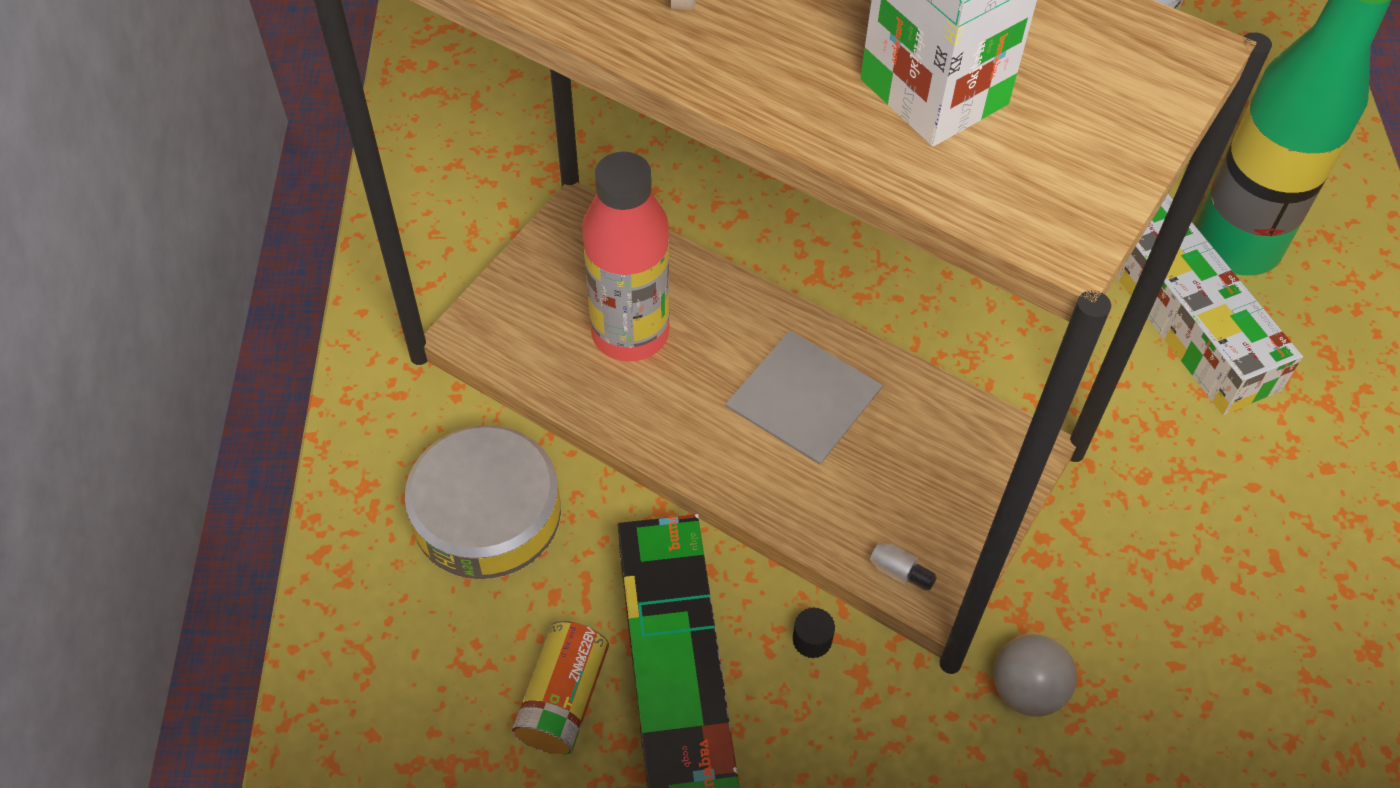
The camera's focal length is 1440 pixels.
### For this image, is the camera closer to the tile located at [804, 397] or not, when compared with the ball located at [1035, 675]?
no

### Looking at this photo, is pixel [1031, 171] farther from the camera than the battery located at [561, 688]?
no

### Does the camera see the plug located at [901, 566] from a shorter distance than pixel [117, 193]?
yes

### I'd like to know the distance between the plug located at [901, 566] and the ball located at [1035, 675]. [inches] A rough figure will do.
4 inches

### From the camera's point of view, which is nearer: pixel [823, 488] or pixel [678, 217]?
pixel [823, 488]

